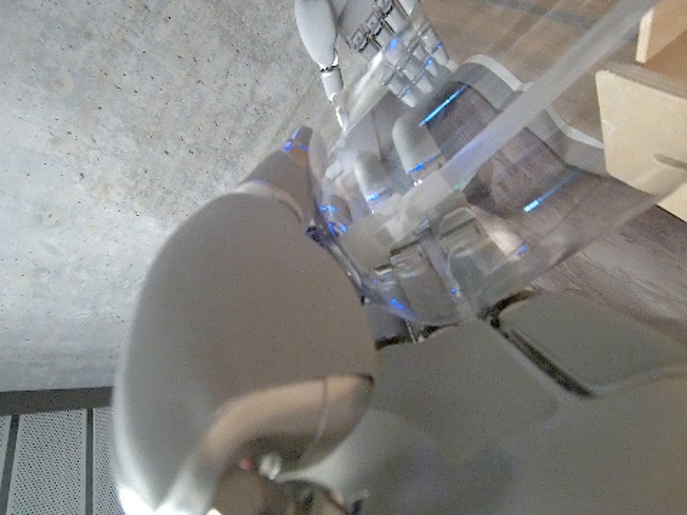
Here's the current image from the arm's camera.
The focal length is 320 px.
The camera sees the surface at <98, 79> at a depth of 64.7 centimeters.
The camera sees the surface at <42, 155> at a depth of 67.8 centimeters.
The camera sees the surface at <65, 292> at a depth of 89.7 centimeters.
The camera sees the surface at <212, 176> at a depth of 89.3 centimeters.
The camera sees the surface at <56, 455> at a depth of 98.2 centimeters.
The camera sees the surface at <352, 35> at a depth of 36.1 centimeters.
